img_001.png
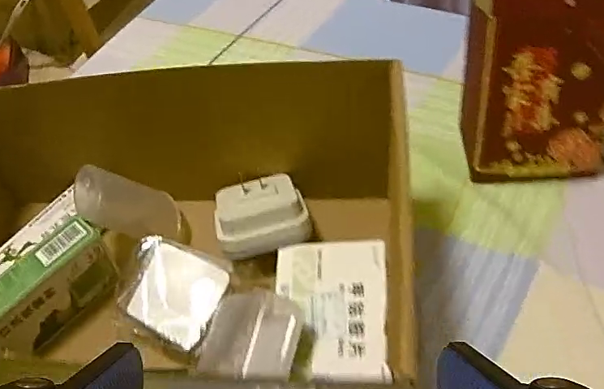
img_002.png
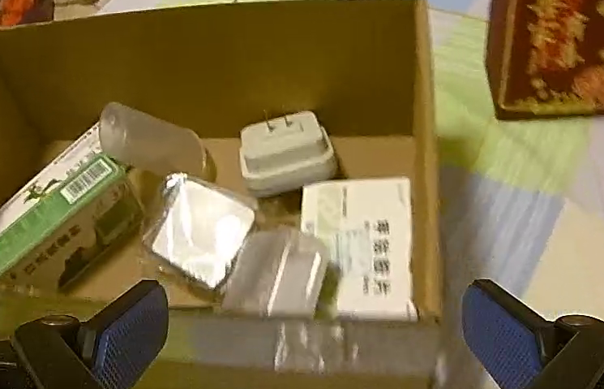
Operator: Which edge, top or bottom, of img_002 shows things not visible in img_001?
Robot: bottom
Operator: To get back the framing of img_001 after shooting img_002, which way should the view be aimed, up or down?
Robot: up
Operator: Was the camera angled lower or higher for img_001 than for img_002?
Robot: higher
